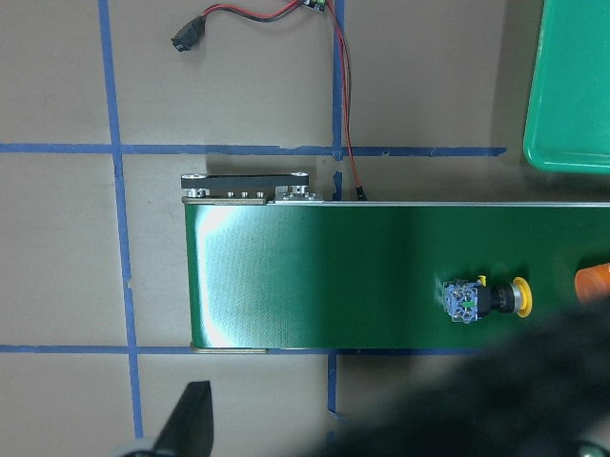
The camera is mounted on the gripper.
the orange cylinder left/right of gripper:
Right.
tool tip to the orange cylinder along axis:
272 mm.
